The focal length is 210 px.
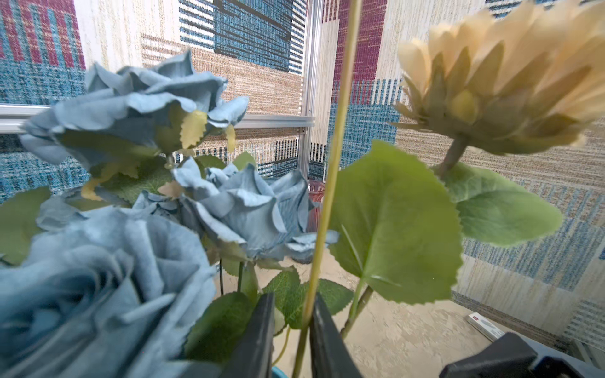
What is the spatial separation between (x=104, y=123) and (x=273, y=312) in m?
0.095

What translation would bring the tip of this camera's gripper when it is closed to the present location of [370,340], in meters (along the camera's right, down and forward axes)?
(0.161, 0.247, 0.332)

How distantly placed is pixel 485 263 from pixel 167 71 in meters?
0.733

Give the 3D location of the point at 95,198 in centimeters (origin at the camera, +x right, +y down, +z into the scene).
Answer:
(-11.2, 0.9, 12.1)

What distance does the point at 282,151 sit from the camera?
2.364 feet

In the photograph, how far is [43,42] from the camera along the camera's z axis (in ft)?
0.896

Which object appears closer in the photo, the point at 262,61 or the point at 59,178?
the point at 59,178

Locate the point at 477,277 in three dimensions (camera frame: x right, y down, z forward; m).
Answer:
(0.483, 0.228, 0.544)

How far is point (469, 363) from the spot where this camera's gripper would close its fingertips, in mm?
184

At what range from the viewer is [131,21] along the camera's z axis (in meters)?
0.334

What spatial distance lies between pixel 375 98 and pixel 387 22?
6.81 inches

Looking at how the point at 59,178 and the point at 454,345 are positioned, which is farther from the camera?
the point at 454,345

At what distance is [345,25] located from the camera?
2.033ft

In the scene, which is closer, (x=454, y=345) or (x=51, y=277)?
(x=51, y=277)

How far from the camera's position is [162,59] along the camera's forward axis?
380 mm

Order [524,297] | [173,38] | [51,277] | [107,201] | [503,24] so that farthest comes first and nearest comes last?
[524,297] → [173,38] → [107,201] → [503,24] → [51,277]

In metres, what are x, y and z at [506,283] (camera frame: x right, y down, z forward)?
(0.522, 0.229, 0.511)

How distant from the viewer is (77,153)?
0.096 meters

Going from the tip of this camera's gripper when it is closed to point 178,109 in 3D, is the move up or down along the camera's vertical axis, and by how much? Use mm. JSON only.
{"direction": "up", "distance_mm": 82}

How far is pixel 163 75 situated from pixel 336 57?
0.669m

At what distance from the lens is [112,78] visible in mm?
97

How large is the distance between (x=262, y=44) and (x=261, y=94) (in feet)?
0.375

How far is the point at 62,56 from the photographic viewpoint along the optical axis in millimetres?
289

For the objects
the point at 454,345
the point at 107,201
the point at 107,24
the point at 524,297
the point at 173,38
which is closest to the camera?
the point at 107,201

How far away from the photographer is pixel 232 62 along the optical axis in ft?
1.605

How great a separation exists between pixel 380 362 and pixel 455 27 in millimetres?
484

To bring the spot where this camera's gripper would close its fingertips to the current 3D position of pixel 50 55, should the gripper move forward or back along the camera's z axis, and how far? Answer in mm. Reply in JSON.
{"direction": "forward", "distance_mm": 186}
